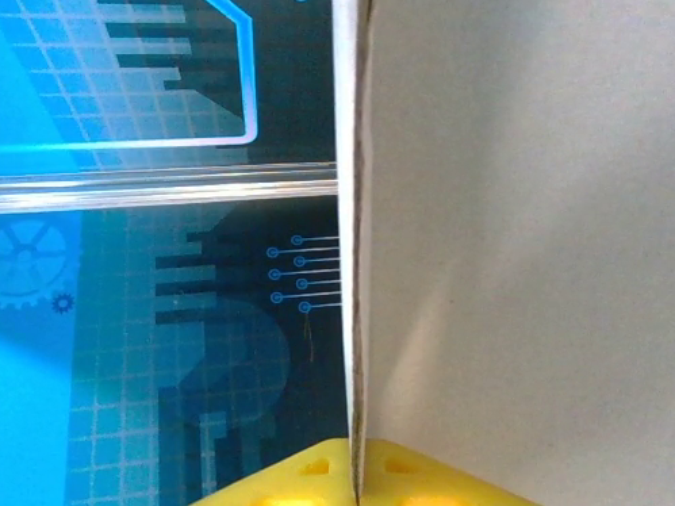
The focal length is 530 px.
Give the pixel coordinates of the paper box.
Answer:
[567,214]

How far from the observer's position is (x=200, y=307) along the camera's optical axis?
2.492 feet

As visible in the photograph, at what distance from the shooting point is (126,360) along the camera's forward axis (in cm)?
71.7

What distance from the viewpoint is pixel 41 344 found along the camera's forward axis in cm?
71.6

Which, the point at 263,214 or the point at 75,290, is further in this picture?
the point at 263,214

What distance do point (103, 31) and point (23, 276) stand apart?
37.1 centimetres

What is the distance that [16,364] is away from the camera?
701mm

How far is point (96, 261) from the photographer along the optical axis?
775mm

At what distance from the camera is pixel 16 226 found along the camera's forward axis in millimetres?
787

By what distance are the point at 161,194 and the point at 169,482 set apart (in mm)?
412

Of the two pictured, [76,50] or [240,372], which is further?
[240,372]

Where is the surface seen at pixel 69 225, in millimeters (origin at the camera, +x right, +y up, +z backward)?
(-398, 41, -796)

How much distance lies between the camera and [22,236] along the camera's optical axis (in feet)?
2.561

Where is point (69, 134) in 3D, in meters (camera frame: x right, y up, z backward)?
(-0.361, 0.159, -0.726)

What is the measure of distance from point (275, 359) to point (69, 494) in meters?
0.298

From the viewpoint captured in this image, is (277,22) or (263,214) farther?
(263,214)

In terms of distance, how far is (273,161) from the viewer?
0.830m

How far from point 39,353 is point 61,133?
0.297 meters
